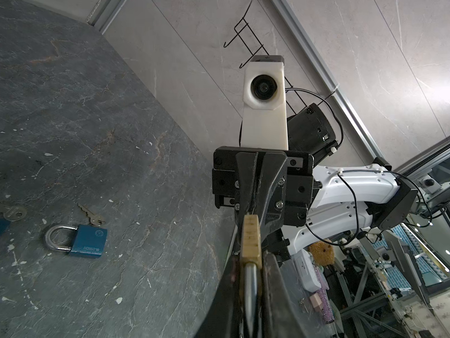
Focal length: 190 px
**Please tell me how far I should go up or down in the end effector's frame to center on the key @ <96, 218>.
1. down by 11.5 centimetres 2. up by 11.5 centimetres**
1.

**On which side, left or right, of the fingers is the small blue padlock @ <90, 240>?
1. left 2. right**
1.

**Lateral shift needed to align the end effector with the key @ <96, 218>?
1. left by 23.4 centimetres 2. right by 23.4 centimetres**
1.

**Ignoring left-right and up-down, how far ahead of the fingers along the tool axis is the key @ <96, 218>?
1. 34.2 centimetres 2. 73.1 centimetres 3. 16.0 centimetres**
3.

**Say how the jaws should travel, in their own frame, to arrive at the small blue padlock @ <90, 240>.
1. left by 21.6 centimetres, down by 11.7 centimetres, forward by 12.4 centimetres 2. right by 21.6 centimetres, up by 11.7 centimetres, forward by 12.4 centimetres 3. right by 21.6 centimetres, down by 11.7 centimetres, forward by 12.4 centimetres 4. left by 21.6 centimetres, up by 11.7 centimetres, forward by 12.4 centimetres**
1.

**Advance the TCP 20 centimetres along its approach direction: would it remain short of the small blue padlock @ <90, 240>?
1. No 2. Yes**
1.

